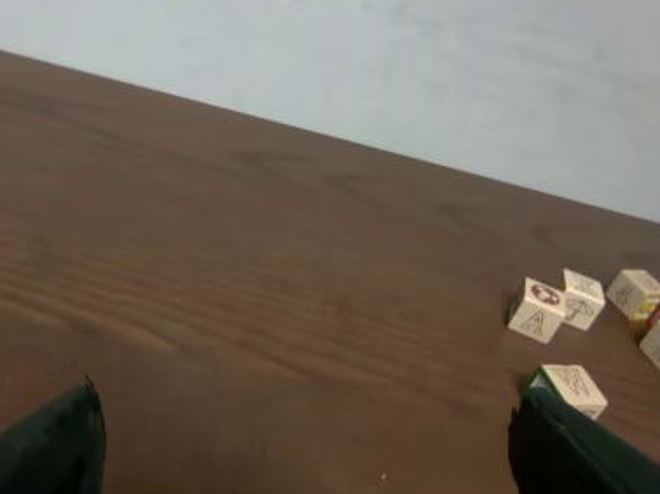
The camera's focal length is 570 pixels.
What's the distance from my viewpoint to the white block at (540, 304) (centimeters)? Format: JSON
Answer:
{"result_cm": 39.3}
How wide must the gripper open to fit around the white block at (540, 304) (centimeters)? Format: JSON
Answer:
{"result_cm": 3.2}
